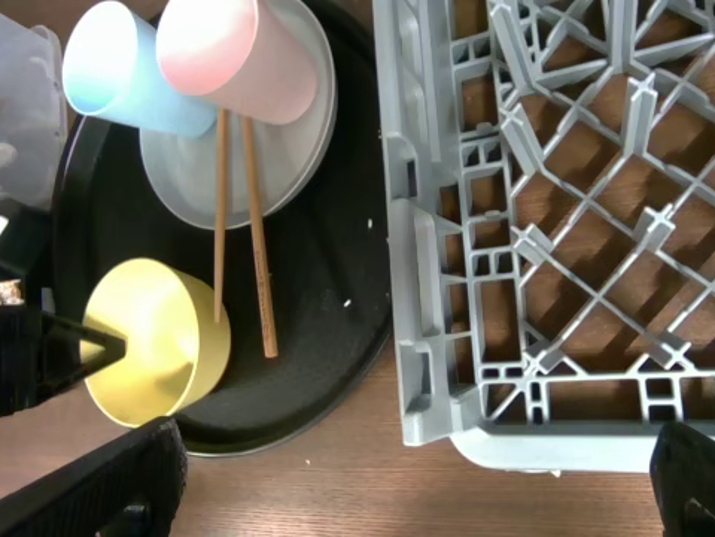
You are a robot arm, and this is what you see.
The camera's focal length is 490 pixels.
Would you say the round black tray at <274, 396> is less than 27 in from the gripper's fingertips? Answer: yep
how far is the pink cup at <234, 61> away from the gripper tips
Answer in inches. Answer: about 10.9 in
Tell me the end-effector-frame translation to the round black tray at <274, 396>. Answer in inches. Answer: 4.0 in to the left, then 6.4 in down, then 8.3 in forward
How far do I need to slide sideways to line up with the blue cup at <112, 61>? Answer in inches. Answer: 8.6 in to the left
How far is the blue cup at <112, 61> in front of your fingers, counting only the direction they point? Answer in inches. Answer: about 12.0 in
